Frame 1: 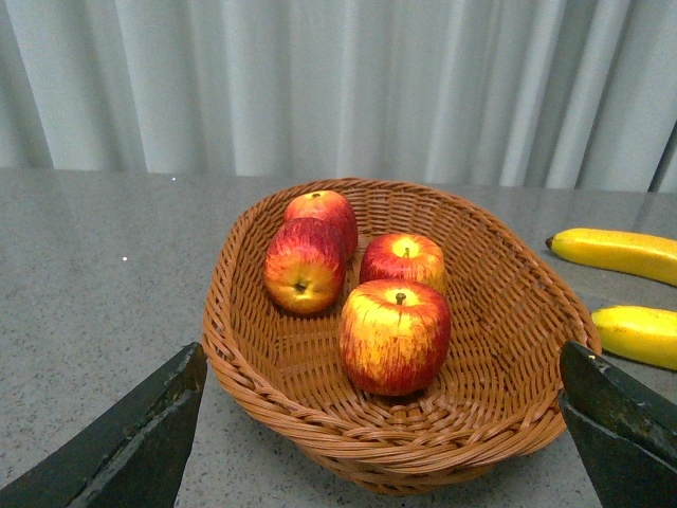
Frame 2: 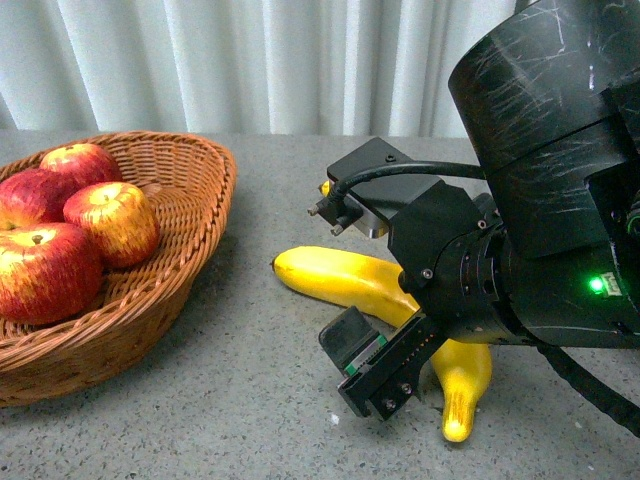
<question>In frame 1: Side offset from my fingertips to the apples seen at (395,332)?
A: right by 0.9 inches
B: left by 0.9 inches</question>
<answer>A: right by 0.9 inches</answer>
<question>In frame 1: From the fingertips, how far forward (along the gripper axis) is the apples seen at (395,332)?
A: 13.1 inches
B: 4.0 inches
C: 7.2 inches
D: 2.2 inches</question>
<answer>B: 4.0 inches</answer>
